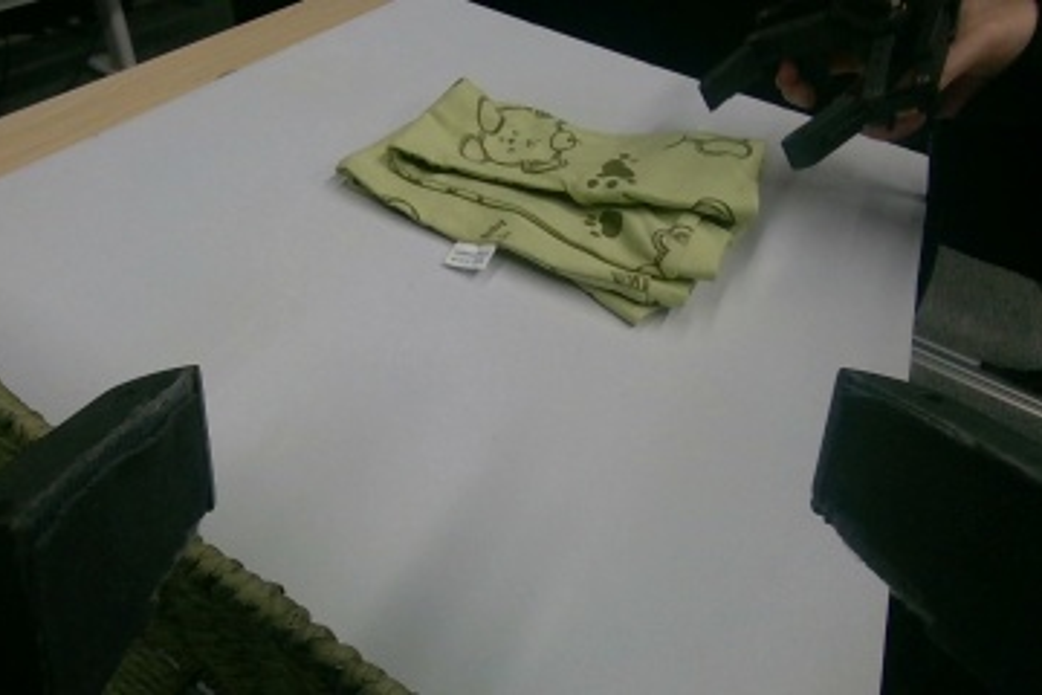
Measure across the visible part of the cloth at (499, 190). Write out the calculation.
True size: about 23.6 cm
Endpoints: (347, 158), (732, 240)
Apparent size = sqrt((732 - 347)^2 + (240 - 158)^2) = 394 px
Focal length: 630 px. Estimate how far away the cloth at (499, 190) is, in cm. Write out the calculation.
Depth = focal length * true size / apparent size = 630 * 23.6 / 394 = 37.7 cm
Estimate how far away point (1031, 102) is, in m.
0.38
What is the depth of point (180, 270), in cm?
33.5
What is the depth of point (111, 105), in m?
0.47
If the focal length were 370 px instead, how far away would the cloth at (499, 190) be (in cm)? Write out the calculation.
Depth = focal length * true size / apparent size = 370 * 23.6 / 394 = 22.2 cm
